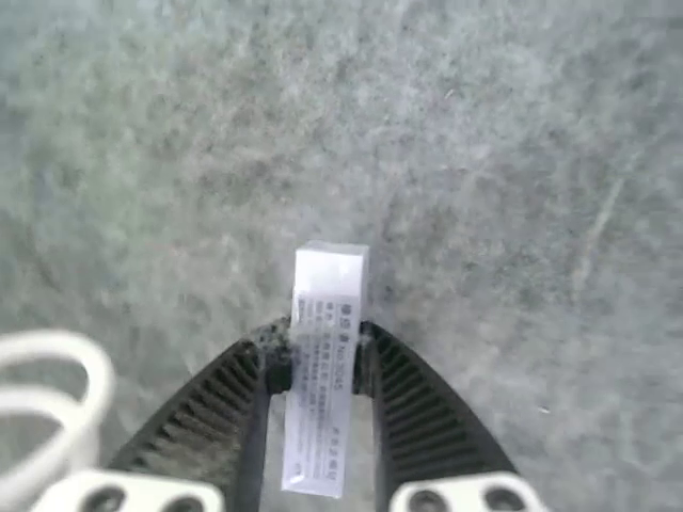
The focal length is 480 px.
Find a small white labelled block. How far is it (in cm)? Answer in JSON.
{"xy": [329, 321], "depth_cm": 11.9}
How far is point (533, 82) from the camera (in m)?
0.135
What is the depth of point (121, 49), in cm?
14.0
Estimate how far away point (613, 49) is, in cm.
13.2
